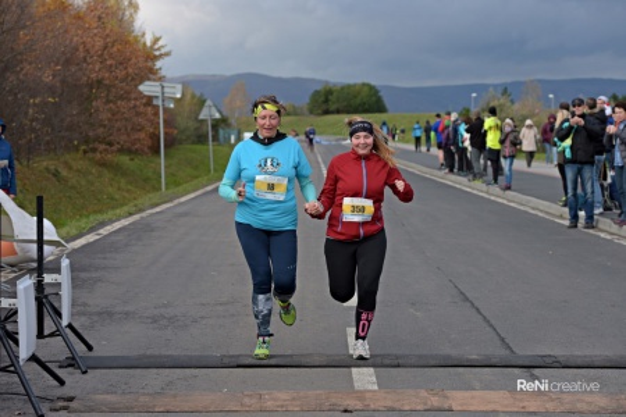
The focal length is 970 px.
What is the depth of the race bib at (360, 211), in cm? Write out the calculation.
Endpoints: (341, 209), (374, 209)
Real size ≈ 22.4 cm
Apparent size = 374 − 341 = 33 px
Depth = focal length × real size / apparent size = 970 × 22.4 / 33 = 658.4 cm
